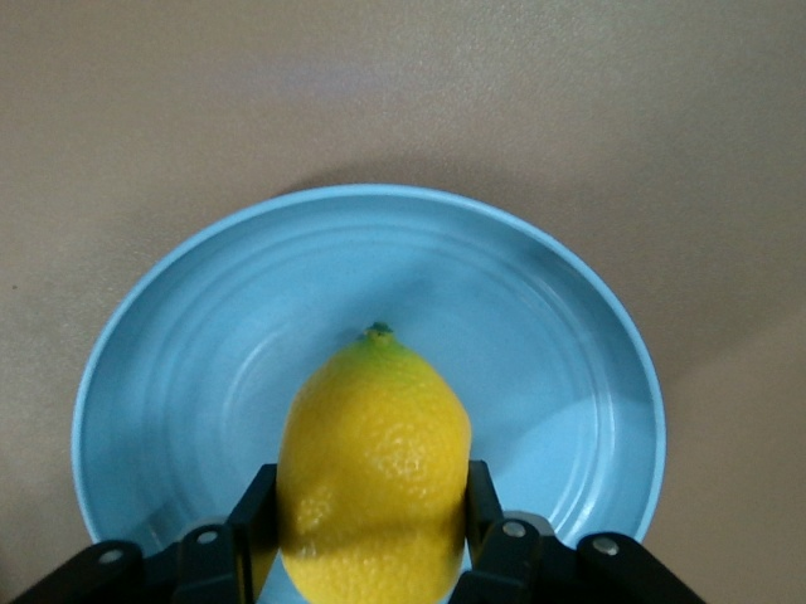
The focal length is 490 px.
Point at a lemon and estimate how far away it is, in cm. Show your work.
Pixel: (375, 434)
Endpoints: (280, 459), (466, 471)
Span in pixels = sqrt((466 - 280)**2 + (471 - 459)**2) = 186 px
True span ~ 5.2 cm
Depth = focal length * true span / span in pixels = 490 * 5.2 / 186 = 13.7 cm
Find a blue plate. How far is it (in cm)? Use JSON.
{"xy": [205, 352], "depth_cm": 16.0}
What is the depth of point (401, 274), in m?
0.158
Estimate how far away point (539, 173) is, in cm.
15.1
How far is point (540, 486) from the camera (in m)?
0.172
